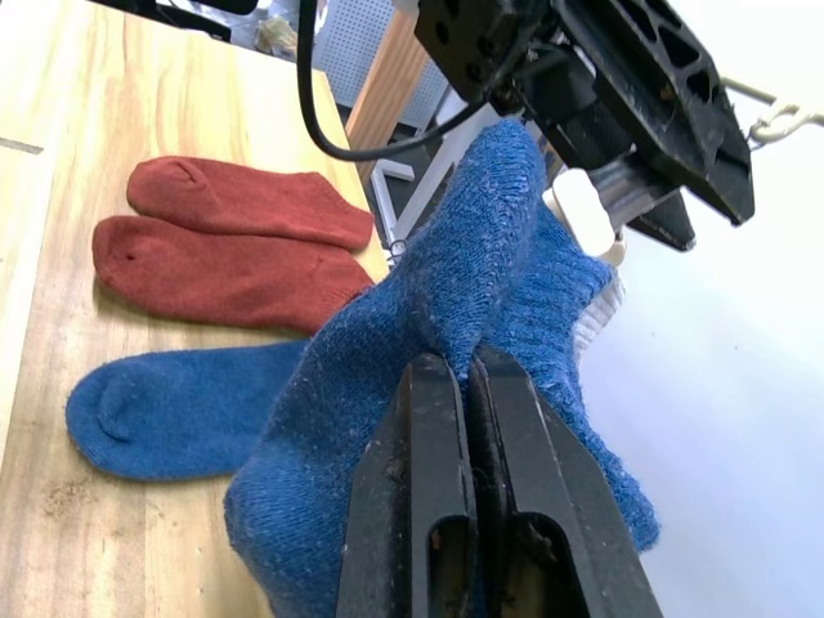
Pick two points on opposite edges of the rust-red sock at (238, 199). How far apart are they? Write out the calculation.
Actual size ≈ 19.5 cm
Opposite edges: (127, 186), (371, 216)
Apparent size = √((371 - 127)² + (216 - 186)²) = 246 px
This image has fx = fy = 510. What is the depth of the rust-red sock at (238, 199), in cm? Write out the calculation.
Distance from the camera = focal length × actual size / apparent size = 510 × 19.5 / 246 = 40.4 cm
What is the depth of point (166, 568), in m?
0.255
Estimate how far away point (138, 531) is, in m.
0.259
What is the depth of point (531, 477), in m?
0.064
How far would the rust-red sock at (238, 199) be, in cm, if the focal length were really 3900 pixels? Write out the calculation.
Distance from the camera = focal length × actual size / apparent size = 3900 × 19.5 / 246 = 309.1 cm
